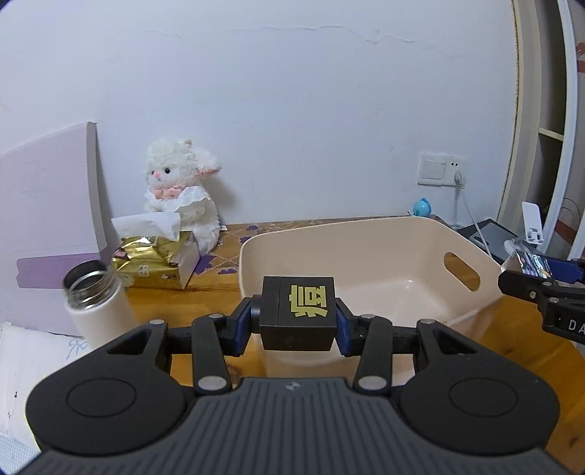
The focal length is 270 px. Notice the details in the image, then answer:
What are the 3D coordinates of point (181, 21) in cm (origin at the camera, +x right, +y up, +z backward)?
(-22.2, 42.9, -37.9)

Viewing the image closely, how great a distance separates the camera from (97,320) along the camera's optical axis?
0.177m

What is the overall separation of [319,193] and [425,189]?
0.942ft

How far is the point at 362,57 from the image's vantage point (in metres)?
0.471

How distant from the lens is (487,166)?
63.5cm

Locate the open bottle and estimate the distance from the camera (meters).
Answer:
[94,304], 0.175 meters

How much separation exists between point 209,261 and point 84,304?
0.997 feet

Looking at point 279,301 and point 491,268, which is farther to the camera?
point 491,268

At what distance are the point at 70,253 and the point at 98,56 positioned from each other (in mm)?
441

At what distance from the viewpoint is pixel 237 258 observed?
0.484 meters

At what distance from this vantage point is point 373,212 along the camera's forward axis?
0.650 metres

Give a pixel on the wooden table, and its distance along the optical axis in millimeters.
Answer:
(511, 339), 281 millimeters

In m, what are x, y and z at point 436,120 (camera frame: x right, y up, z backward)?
(0.349, 0.286, -0.555)

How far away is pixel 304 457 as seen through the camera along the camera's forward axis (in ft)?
0.124

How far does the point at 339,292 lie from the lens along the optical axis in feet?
1.277

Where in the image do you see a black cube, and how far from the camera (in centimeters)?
(298,314), 12.2 centimeters

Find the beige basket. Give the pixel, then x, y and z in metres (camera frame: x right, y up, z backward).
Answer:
[366, 255], at (0.104, -0.026, -0.379)

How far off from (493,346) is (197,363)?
0.384 m

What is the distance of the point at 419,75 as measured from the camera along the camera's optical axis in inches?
19.61

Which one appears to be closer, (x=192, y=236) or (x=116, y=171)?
(x=192, y=236)

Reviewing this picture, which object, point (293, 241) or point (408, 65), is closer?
point (293, 241)
